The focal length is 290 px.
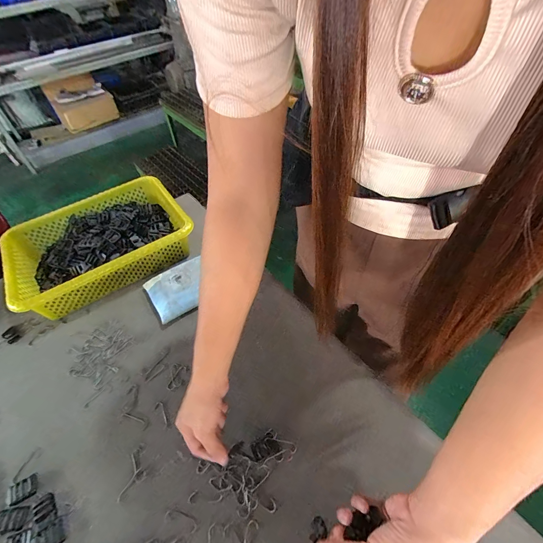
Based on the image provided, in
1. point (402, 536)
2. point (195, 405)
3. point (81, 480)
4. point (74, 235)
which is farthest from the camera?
point (74, 235)

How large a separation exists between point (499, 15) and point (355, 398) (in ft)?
1.404

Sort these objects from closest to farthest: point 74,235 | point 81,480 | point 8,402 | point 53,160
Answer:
point 81,480 < point 8,402 < point 74,235 < point 53,160

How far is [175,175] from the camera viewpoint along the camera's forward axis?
1.576 metres

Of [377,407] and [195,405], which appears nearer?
[195,405]

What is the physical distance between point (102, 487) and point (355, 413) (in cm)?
36.7

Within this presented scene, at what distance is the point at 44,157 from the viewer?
2143 mm

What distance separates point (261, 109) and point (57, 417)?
0.516 meters

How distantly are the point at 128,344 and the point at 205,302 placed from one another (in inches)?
10.63

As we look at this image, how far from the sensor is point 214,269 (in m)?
0.328

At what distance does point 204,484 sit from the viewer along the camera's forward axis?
370 millimetres

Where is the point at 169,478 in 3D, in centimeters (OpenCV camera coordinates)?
(-14.0, 28.4, 37.5)

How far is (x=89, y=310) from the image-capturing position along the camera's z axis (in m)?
0.564

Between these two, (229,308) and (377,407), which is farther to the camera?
(377,407)

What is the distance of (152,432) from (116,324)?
224 mm

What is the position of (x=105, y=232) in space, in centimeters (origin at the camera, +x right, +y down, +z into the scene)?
(-35.6, -8.2, 61.1)

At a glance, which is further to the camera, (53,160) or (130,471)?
(53,160)

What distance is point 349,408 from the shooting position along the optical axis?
1.410 ft

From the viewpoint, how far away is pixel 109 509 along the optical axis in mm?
351

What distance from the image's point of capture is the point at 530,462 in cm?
21.5

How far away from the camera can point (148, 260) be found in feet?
1.921

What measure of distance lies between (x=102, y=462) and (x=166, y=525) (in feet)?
0.412

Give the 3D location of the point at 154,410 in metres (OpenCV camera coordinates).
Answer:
(-0.184, 0.219, 0.433)
